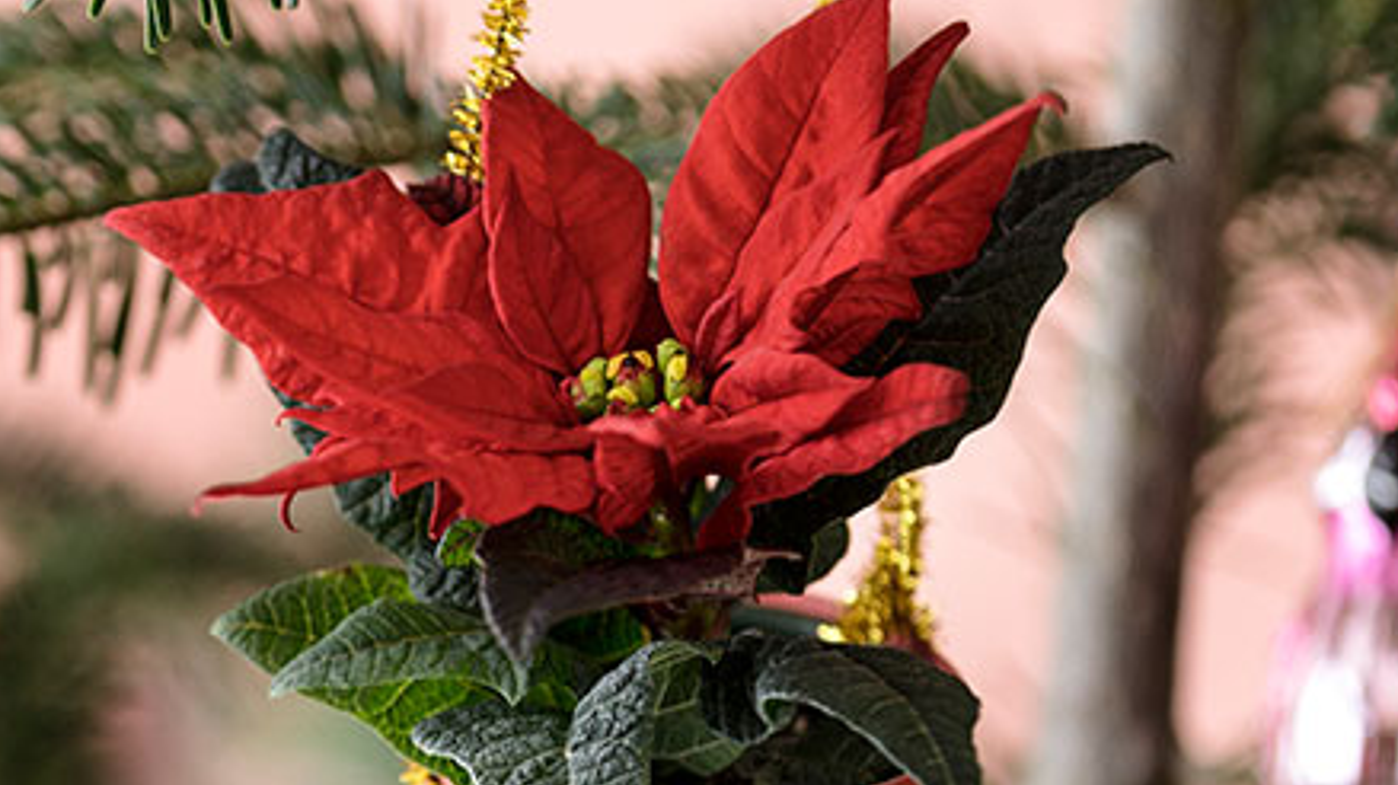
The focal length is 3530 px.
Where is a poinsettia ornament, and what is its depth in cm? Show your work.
Position in the image: (636, 426)
Edges: (330, 703), (1048, 100)
Apparent size = sqrt((1048 - 330)^2 + (703 - 100)^2) = 938 px
True size: about 10.6 cm
Depth = focal length * true size / apparent size = 3530 * 10.6 / 938 = 39.9 cm
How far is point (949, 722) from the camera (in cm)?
38.0
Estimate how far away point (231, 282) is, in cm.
39.1
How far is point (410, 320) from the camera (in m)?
0.394
